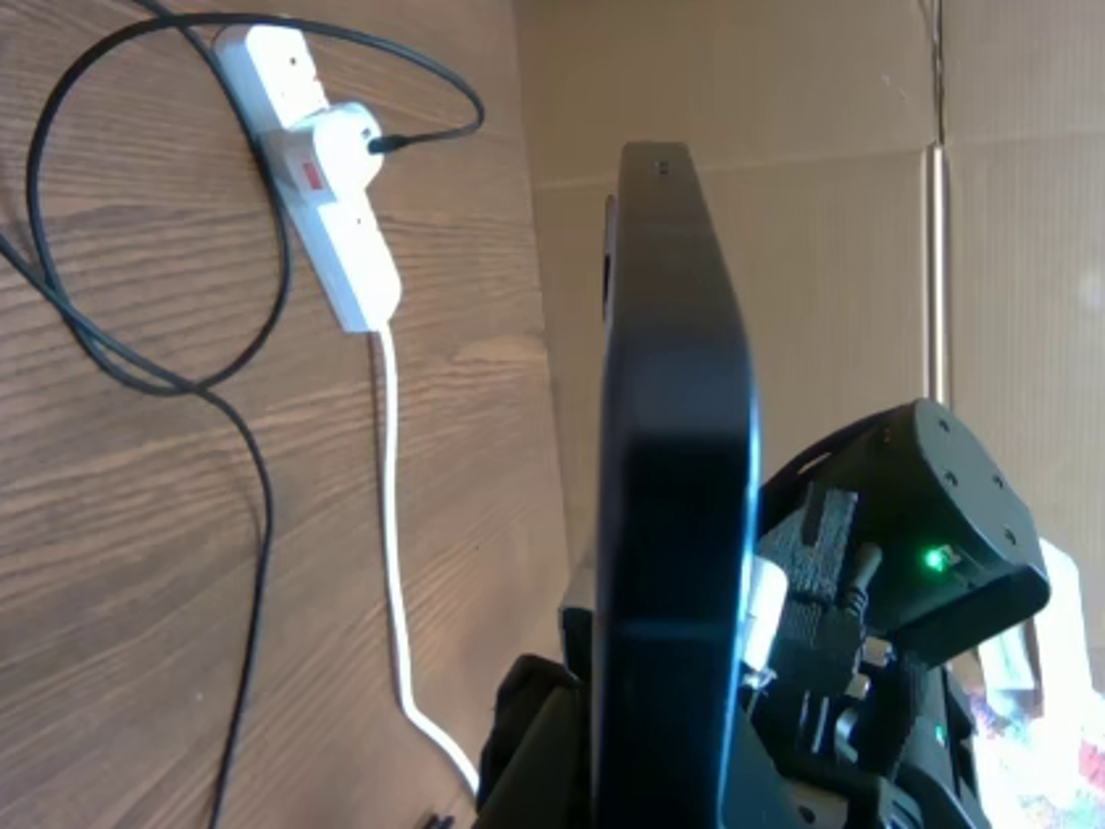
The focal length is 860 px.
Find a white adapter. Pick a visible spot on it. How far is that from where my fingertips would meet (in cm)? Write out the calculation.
Where the fingertips would meet: at (598, 732), depth: about 9.5 cm
White adapter: at (317, 135), depth: about 50.1 cm
Ahead = object depth - fingertip depth = 50.1 - 9.5 = 40.6 cm
Right of the fingertips: about -17.0 cm
Down from the fingertips: about -20.7 cm
Total distance = sqrt(ahead^2 + right^2 + down^2) = sqrt(40.6^2 + (-17.0)^2 + (-20.7)^2) = 48.6 cm
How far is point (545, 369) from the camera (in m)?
1.002
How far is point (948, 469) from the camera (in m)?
0.245
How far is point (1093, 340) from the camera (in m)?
0.870
